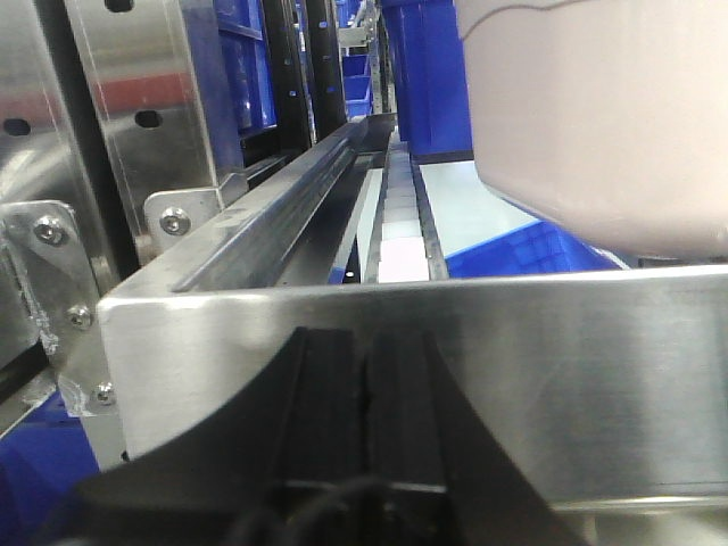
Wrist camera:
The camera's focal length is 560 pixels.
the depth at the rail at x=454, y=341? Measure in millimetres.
150mm

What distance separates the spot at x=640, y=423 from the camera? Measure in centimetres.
15.3cm

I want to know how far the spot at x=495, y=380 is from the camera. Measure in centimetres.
15.2cm

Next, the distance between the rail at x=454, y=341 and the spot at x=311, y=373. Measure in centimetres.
6.7cm

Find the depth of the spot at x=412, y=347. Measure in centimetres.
10.4cm

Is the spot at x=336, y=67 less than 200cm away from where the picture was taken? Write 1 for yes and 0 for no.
1

